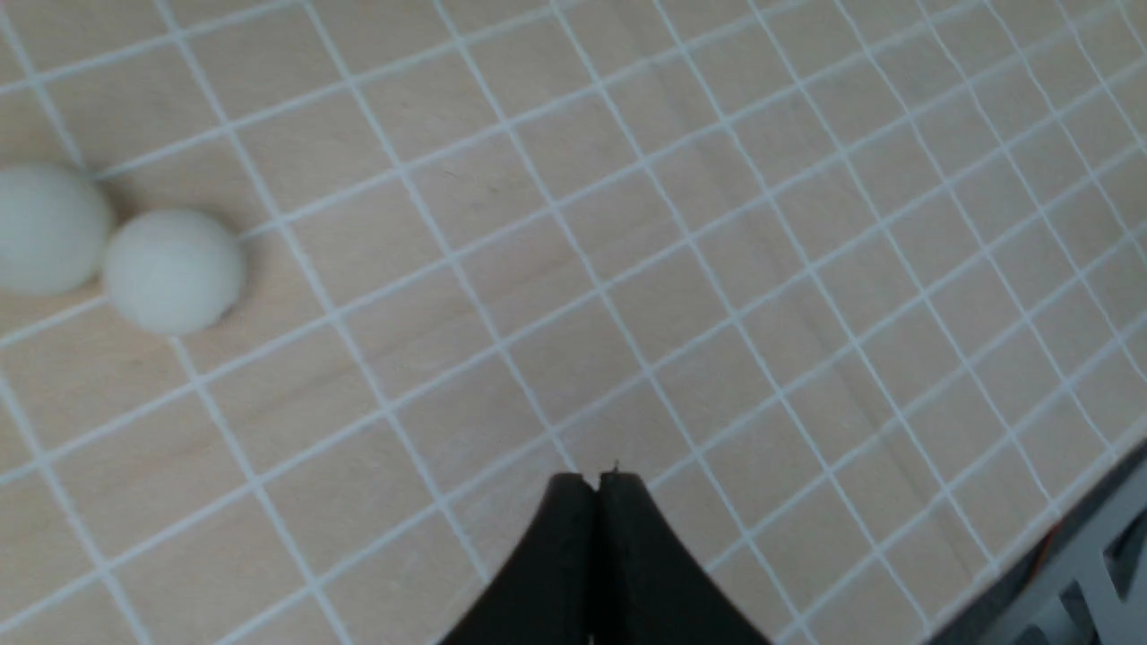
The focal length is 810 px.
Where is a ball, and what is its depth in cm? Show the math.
Pixel: (173, 258)
Edges: (174, 210), (174, 334)
Size in pixels = 334 − 210 = 124 px
Real size ≈ 3.8 cm
Distance from the camera = focal length × real size ÷ size in pixels = 810 × 3.8 ÷ 124 = 24.8 cm
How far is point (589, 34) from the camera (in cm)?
34.9
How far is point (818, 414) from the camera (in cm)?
34.5
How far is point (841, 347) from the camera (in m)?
0.357
